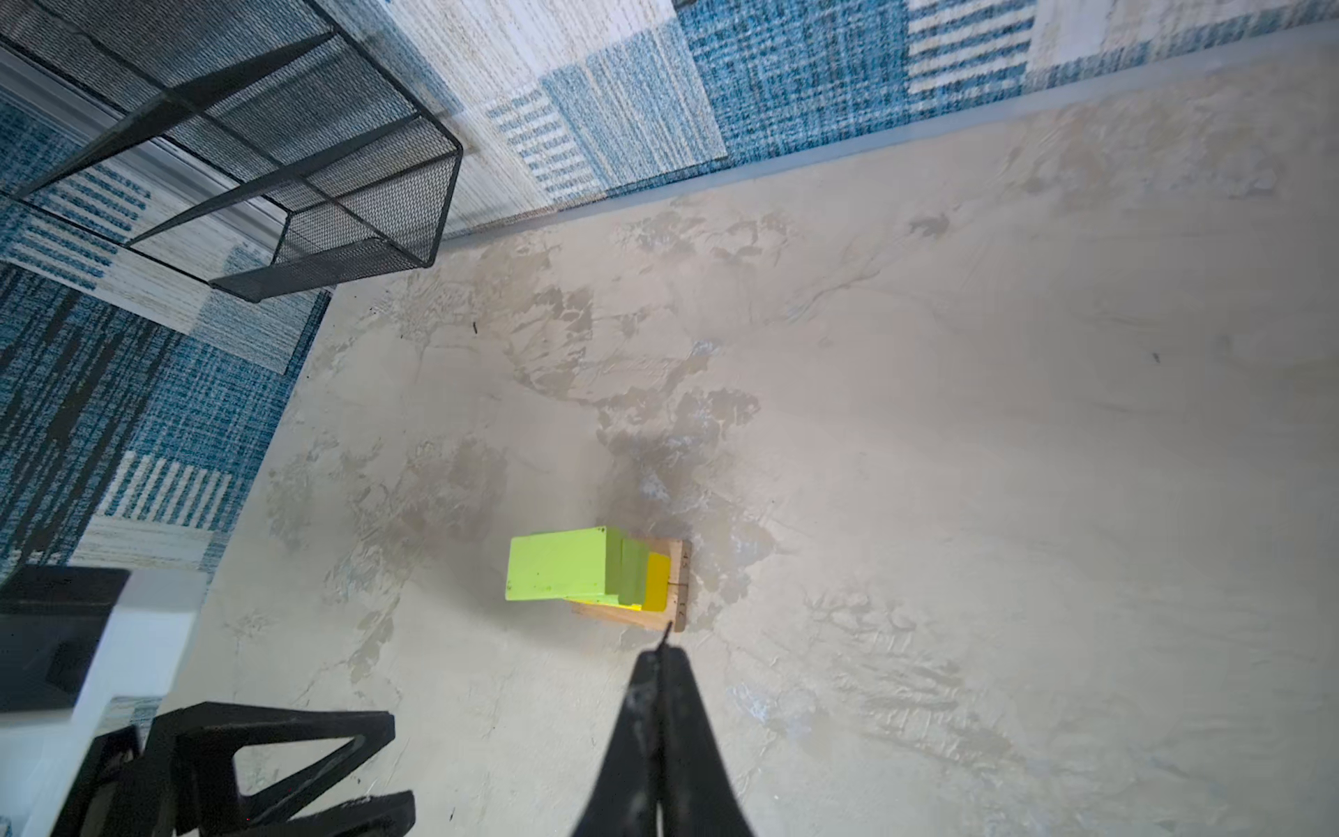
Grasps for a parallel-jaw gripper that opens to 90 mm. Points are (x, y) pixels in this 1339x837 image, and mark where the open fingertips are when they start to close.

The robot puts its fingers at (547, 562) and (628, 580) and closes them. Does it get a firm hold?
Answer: No

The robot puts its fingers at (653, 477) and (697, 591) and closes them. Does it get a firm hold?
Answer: No

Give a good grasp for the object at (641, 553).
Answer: [[571, 626], [589, 520]]

